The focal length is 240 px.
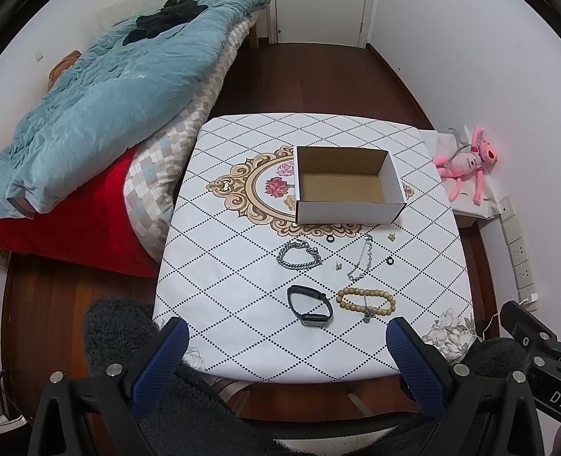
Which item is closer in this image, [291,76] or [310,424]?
[310,424]

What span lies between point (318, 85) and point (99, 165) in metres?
1.45

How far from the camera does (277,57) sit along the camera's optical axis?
164.1 centimetres

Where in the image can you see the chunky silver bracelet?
(299, 254)

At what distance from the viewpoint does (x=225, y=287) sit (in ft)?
1.21

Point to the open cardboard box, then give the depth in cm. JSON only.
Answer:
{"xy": [349, 184], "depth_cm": 45.1}

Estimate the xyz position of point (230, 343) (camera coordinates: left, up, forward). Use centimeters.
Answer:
(7.7, -17.3, 32.8)

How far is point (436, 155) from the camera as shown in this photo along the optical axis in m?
0.83

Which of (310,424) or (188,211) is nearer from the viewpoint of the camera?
(310,424)

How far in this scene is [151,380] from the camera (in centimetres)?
6.4

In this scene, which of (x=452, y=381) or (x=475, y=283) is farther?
(x=475, y=283)

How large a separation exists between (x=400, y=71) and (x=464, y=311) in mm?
1762

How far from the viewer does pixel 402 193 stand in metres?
0.36

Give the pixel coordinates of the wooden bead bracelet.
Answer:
[365, 299]

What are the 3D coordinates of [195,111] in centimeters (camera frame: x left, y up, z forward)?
(24.2, 33.5, 59.6)

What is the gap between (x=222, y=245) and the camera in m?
0.40

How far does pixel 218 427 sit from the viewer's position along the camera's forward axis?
0.22m

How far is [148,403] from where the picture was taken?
5.9cm

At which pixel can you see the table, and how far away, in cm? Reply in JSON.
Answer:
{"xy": [221, 335], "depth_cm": 33.3}

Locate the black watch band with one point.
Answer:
[310,305]

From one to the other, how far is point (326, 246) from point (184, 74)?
1.853 ft

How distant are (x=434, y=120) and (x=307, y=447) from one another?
1.51 m

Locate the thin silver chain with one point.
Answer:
(362, 257)
